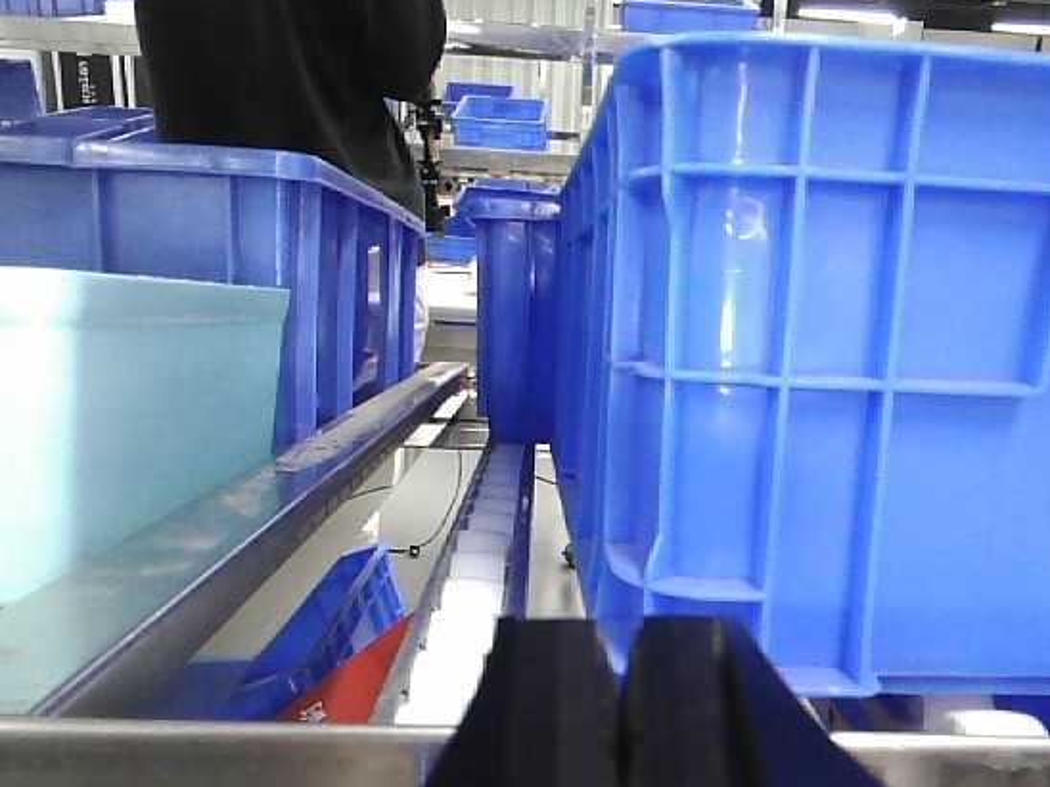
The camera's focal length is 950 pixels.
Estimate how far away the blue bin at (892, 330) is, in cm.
26.5
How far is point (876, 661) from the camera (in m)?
0.28
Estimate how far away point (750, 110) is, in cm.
24.1
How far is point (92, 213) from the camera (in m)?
0.49
